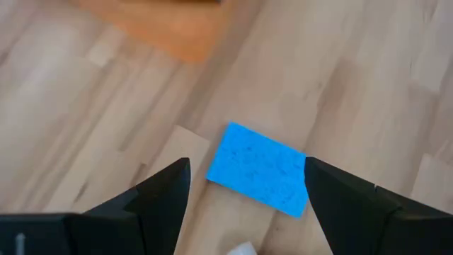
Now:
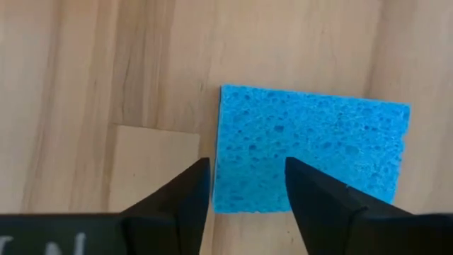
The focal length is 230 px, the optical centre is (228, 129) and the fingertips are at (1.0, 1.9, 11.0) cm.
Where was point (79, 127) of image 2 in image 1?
[161, 121]
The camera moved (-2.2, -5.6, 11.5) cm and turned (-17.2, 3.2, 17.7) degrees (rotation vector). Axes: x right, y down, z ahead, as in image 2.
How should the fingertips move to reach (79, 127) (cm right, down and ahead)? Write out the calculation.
Match in image 1: (161, 121)
Lens distortion: small
Without the rotation = (161, 121) rotated by (17.2, -3.2, -17.7) degrees = (133, 74)
Disparity in x = 133 - 79 = 54 px
Pixels from centre = 133 - 228 = -95 px
Depth = (focal length * move right - pixels from centre * move ahead) / disparity = (230 * (-2.2) - (-95) * 11.5) / 54 = (-506 - (-1092.5)) / 54 = 586.5 / 54 = 10.9 cm
Right of the camera = (x - centre x) * depth / focal length = (79 - 228) * 10.9 / 230 = -7.1 cm
Down from the camera = (y - centre y) * depth / focal length = (127 - 129) * 10.9 / 230 = -0.1 cm
Offset = (right, down, depth) - fingertips = (-7.1, -0.1, 10.9) - (1.0, 1.9, 11.0) = (-8.1, -2.0, -0.1) cm
If I closed now, would that point be between the fingertips? no
